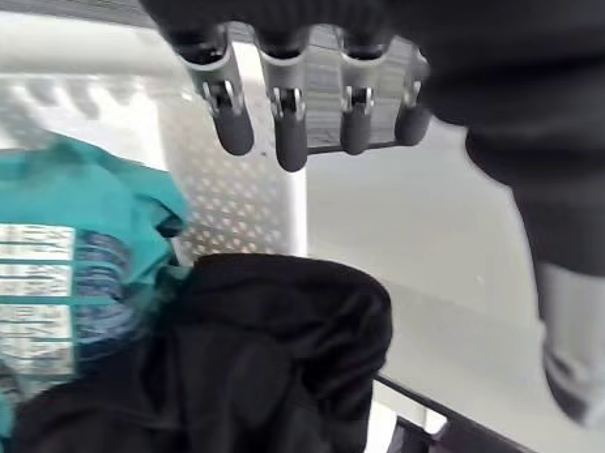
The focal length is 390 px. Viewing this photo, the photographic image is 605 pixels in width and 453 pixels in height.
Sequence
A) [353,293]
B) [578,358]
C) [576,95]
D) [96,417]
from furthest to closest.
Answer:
[353,293], [96,417], [578,358], [576,95]

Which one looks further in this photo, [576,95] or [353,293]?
[353,293]

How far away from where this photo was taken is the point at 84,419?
22.4 cm

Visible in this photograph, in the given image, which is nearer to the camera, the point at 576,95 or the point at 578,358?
the point at 576,95

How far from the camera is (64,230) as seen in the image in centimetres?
21.3

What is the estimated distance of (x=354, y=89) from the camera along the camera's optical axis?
0.17 meters

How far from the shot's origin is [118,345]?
243mm

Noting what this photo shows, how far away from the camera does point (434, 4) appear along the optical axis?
5.5 centimetres

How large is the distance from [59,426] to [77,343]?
0.04 meters

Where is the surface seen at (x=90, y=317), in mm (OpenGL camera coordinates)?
(-116, -50, -228)

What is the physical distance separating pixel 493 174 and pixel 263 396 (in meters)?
0.22

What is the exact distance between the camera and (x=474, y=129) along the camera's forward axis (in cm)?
6.6

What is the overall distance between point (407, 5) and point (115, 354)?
247 mm

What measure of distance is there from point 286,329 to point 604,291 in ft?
0.70

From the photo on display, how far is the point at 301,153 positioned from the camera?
0.19 meters

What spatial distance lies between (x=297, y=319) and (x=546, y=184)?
0.717 feet

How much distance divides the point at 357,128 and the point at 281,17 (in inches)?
4.70

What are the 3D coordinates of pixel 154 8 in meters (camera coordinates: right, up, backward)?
(-0.030, 0.044, -0.082)

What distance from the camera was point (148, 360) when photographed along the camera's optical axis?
0.25 meters

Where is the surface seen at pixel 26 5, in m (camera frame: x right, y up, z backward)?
(-0.353, 0.284, -0.531)

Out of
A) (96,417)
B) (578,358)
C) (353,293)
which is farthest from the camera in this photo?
(353,293)

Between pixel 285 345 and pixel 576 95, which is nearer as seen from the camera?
pixel 576 95

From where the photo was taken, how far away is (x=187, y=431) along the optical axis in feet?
0.78
